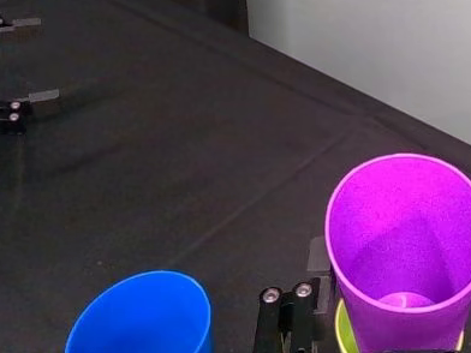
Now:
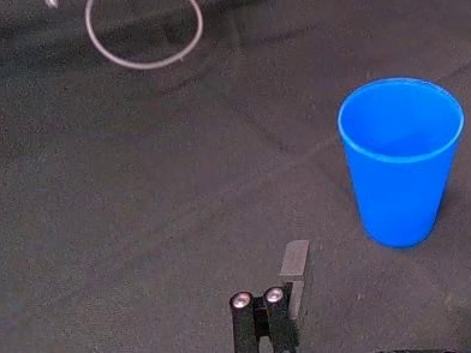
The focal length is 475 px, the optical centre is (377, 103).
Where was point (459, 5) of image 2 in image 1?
[281, 108]
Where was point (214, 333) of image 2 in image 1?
out of view
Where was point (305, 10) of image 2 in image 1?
[112, 125]
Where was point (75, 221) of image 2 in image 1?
out of view
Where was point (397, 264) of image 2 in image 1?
out of view
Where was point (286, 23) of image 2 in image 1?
[86, 145]
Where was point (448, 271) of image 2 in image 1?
out of view
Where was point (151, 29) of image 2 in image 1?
out of view
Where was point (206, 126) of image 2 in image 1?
out of view
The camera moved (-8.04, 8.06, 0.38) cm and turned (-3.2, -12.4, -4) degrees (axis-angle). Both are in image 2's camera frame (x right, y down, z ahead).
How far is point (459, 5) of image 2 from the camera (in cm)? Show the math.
Match in image 1: (281, 108)
Lens distortion: small
Corrected for the turn = (281, 108) rotated by (3.2, 12.4, 4) degrees = (386, 79)
Disparity in y = 79 − 5 = 74 px
Pixels from centre = 79 − 103 = -24 px
Depth = (focal length × move down − pixels from centre × move ahead) ÷ disparity = (475 × 8.06 − (-24) × 0.38) ÷ 74 = (3828.5 − (-9.12)) ÷ 74 = 3837.62 ÷ 74 = 51.9 cm
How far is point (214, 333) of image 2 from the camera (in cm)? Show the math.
Match in image 1: out of view, so can't triangulate
Estimated depth ≈ 23.8 cm
